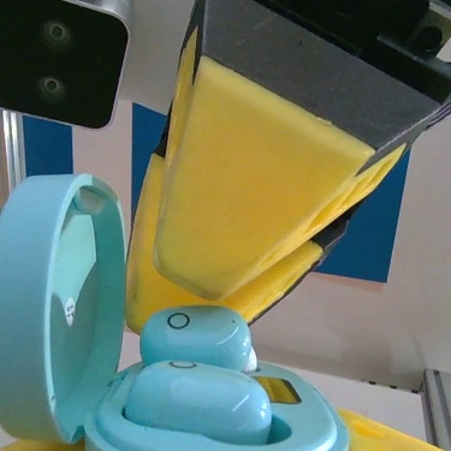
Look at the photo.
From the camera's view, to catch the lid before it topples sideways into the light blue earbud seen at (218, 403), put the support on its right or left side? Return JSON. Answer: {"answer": "right"}
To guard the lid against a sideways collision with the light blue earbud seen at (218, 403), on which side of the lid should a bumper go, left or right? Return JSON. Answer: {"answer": "right"}
